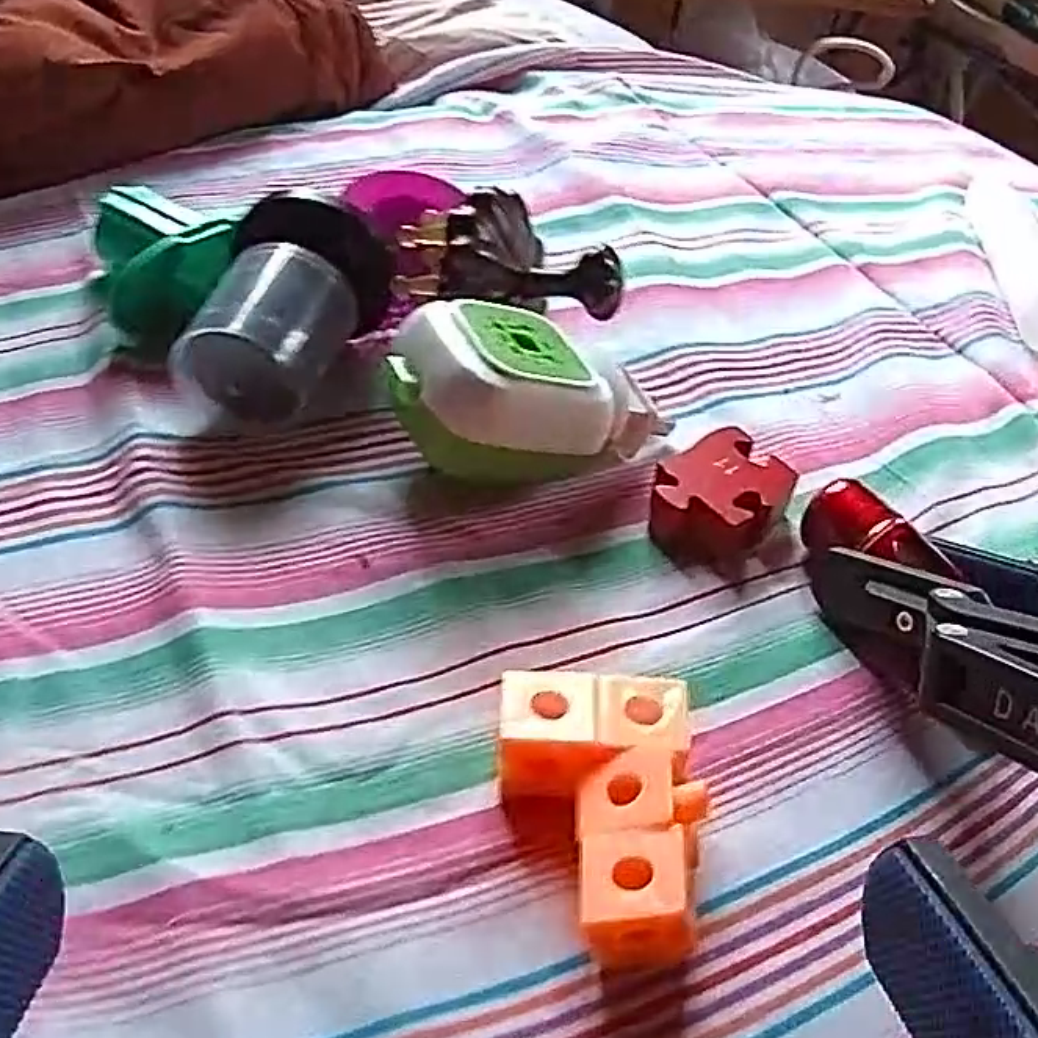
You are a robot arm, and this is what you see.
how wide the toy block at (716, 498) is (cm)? 3.5
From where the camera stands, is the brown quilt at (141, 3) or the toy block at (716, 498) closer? toy block
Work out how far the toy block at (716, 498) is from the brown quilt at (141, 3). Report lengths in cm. 39.4
